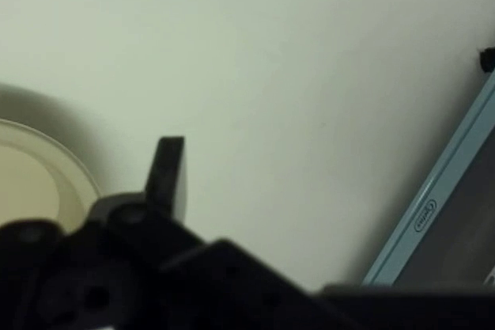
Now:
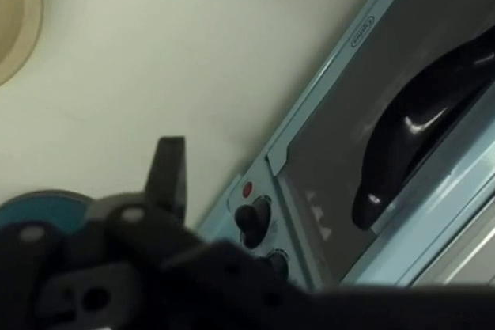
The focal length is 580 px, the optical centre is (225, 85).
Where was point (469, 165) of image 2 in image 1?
out of view
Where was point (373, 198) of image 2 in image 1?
out of view
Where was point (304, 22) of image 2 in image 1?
[360, 199]
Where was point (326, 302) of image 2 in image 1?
on the gripper
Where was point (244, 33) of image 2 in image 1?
[302, 216]
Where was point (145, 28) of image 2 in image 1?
[202, 222]
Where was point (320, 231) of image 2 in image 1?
out of view
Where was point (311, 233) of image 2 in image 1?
out of view
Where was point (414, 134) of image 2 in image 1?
out of view
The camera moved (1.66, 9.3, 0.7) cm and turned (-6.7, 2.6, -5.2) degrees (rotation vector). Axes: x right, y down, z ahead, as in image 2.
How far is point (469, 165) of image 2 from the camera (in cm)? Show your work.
In image 1: out of view, so can't triangulate
Depth ≈ 27.6 cm
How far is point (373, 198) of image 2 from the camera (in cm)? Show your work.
In image 1: out of view, so can't triangulate
Depth ≈ 30.0 cm
